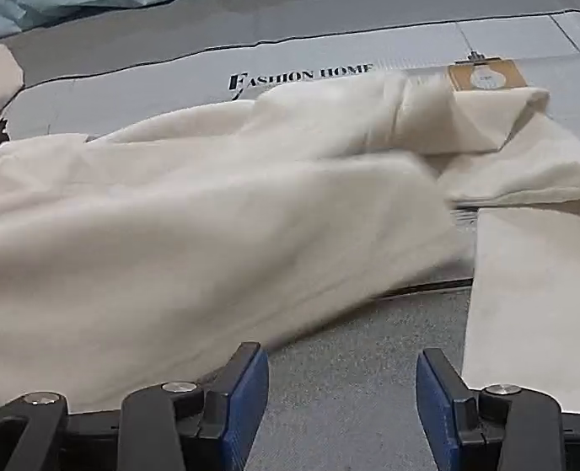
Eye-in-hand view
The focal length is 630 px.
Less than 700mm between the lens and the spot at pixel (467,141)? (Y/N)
Y.

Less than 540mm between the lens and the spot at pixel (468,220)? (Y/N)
Y.

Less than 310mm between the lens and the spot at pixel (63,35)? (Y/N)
N.

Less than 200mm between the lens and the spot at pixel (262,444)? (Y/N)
N.

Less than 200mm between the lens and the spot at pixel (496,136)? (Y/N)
N.

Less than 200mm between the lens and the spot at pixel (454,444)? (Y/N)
Y.

